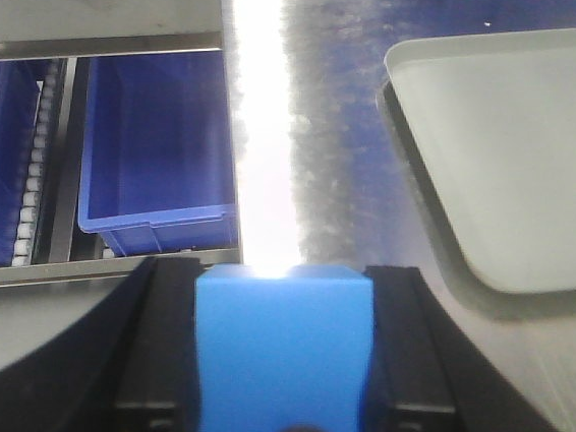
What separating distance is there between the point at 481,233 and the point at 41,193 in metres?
0.955

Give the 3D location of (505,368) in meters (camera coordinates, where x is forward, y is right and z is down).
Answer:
(0.295, 0.122, 0.086)

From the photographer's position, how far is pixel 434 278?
1.053 feet

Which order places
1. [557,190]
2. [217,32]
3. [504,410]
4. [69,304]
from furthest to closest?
[69,304]
[217,32]
[557,190]
[504,410]

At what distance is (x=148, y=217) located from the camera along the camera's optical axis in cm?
80.4

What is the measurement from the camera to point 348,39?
45.5 centimetres

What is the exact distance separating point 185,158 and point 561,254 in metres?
0.856

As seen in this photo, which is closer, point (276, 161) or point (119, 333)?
point (119, 333)

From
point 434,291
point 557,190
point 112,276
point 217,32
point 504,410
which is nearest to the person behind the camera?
point 504,410

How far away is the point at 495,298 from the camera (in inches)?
12.38

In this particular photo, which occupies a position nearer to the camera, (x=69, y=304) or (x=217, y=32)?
(x=217, y=32)

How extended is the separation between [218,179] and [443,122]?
2.309 ft

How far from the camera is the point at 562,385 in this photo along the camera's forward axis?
29.2cm

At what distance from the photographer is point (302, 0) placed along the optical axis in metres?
0.487

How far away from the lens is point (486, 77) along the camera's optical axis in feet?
1.395

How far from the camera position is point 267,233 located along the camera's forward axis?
334 millimetres

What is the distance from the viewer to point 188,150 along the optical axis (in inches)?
42.65

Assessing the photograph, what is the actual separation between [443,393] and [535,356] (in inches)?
9.90

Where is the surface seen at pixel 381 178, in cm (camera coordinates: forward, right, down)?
(36.2, 6.7, -2.7)

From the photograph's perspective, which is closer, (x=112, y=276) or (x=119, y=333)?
(x=119, y=333)

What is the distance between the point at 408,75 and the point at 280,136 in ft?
0.415

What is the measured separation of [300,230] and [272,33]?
0.216m

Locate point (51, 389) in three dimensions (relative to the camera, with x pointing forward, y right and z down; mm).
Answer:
(71, -33, 24)
